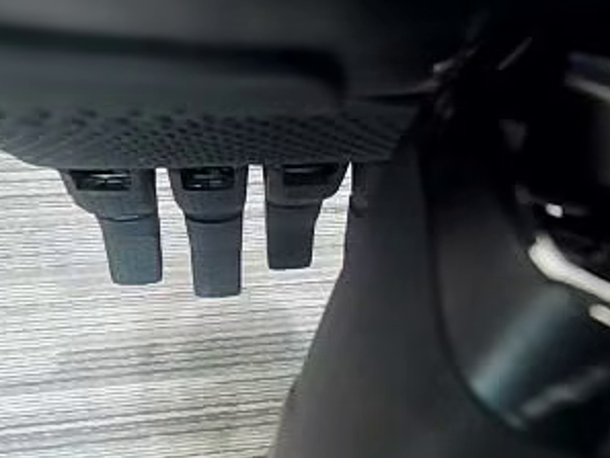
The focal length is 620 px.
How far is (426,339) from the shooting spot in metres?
0.066

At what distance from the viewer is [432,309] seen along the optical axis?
6.6cm

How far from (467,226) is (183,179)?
0.228ft

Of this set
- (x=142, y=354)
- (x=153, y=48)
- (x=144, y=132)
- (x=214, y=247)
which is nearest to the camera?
(x=153, y=48)

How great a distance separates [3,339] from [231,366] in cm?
18.8

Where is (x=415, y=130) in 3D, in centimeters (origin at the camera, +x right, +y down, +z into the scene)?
(1.3, -1.1, 7.3)

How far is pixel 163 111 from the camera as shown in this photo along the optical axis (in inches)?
2.72

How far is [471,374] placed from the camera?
0.062m

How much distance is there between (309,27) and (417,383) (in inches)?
1.51

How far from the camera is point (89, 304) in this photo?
509mm

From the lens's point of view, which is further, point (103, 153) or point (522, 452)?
point (103, 153)

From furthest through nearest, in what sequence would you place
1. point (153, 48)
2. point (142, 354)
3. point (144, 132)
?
point (142, 354)
point (144, 132)
point (153, 48)

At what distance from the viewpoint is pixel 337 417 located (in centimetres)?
8.2

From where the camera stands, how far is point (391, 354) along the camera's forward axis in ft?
0.234

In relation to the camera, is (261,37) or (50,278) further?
(50,278)

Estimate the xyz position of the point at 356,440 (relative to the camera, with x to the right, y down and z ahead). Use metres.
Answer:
(0.006, 0.026, 0.078)

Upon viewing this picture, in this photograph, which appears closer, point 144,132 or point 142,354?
point 144,132

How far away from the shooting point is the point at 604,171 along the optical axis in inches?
2.49

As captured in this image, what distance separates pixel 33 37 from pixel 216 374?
476mm

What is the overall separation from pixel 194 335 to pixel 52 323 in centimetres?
11.8

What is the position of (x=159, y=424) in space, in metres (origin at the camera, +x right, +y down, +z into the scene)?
(-0.118, 0.158, 0.496)

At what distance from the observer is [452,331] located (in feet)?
0.207

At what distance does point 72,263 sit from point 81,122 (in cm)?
47.2
